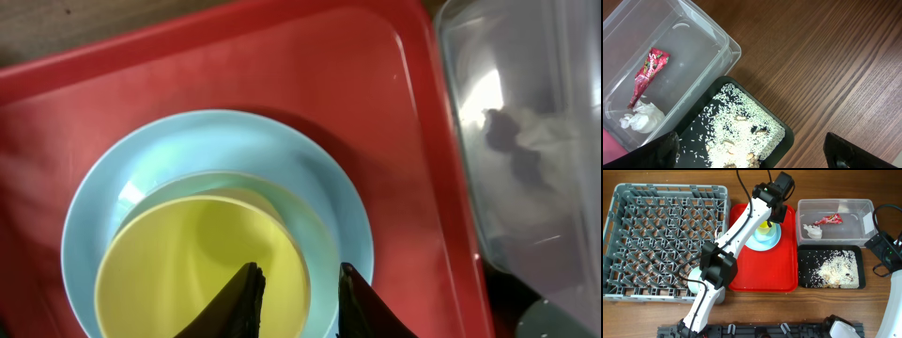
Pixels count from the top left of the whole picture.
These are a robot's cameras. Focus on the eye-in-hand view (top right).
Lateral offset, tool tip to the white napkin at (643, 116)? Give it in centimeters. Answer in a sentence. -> It's 21 centimetres left.
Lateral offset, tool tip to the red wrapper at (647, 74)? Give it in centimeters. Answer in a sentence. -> It's 22 centimetres left.
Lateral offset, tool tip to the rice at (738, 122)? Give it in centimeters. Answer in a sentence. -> It's 3 centimetres left.
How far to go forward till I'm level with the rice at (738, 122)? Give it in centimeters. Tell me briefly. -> 18 centimetres more.
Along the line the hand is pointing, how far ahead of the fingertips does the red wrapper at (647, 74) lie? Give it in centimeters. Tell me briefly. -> Something like 22 centimetres.
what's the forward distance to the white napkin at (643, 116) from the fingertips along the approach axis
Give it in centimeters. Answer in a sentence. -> The white napkin at (643, 116) is 16 centimetres ahead.
